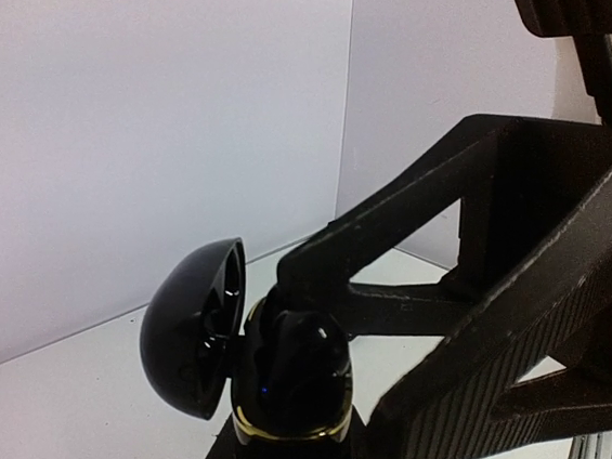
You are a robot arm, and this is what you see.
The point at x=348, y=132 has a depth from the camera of 37.4 inches.
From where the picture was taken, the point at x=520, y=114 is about 26.1 inches away.
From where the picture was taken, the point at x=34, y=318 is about 18.9 inches away.
